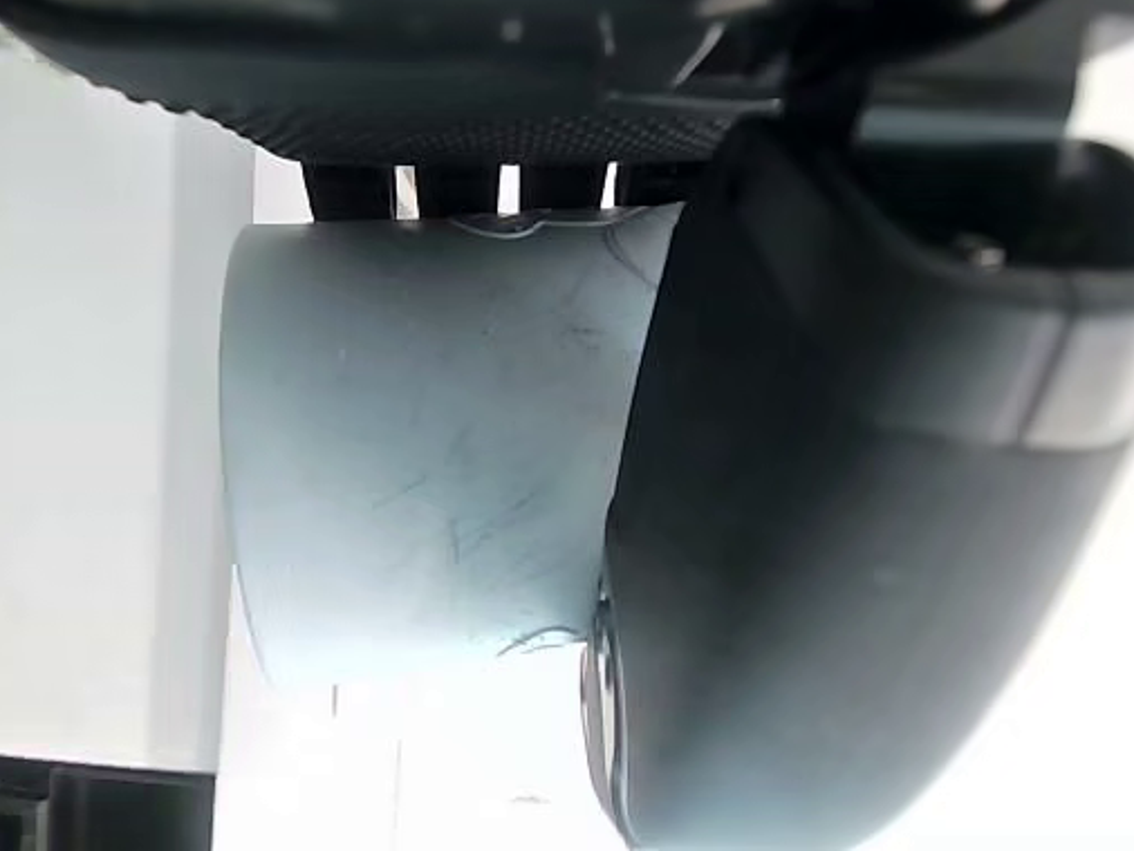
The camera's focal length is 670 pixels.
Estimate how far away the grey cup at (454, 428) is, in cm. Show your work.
True size ≈ 6.2 cm
Endpoints: (444, 220), (466, 667)
Size in the image = √((466 − 444)² + (667 − 220)²) = 448 px
Distance from the camera = focal length × true size / size in the image = 670 × 6.2 / 448 = 9.3 cm
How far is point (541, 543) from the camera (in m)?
0.084
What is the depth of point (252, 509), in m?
0.085
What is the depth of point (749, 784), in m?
0.066
